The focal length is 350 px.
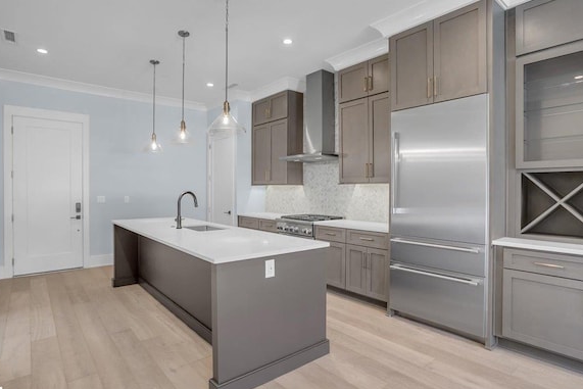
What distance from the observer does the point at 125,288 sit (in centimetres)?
438

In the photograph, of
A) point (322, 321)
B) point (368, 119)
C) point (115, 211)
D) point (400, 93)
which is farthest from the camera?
point (115, 211)

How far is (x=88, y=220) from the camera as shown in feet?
17.4

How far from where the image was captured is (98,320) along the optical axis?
3.35m

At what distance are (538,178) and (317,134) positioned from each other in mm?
2490

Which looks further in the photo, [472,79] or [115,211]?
[115,211]

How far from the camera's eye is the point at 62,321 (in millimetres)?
3304

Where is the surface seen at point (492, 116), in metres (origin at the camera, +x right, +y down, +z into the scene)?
(1.59, -0.62, 2.80)

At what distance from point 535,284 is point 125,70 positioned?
16.7 ft

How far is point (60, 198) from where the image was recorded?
508 cm

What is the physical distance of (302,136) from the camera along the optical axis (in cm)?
540

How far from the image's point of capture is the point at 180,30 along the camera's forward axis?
3.43 metres

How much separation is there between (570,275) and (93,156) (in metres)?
5.92

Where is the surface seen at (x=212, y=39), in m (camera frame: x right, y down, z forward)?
(-0.85, -1.67, 3.67)

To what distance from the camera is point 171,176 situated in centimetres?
618

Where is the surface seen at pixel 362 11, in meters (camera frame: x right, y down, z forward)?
(0.65, -1.66, 3.15)

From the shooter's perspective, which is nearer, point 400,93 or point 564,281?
point 564,281

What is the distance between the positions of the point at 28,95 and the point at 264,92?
135 inches

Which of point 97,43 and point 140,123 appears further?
point 140,123

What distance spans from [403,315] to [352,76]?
2740 mm

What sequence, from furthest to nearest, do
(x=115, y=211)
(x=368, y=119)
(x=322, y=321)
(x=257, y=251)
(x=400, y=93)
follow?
1. (x=115, y=211)
2. (x=368, y=119)
3. (x=400, y=93)
4. (x=322, y=321)
5. (x=257, y=251)

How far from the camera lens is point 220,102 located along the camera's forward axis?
20.4 ft

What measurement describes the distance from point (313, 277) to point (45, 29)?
355 cm
